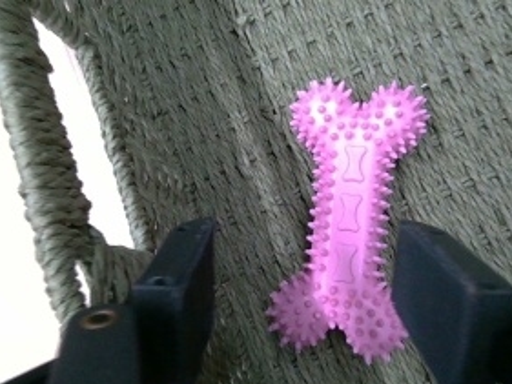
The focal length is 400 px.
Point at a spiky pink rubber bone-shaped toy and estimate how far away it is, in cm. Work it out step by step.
Pixel: (356, 135)
Opposite edges: (335, 326), (358, 104)
Size in pixels = √((358 - 335)² + (326 - 104)²) = 223 px
True size ≈ 9.4 cm
Distance = focal length × true size / size in pixels = 400 × 9.4 / 223 = 16.9 cm
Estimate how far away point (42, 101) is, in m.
0.100
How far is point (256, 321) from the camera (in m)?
0.193
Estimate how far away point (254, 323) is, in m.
0.193
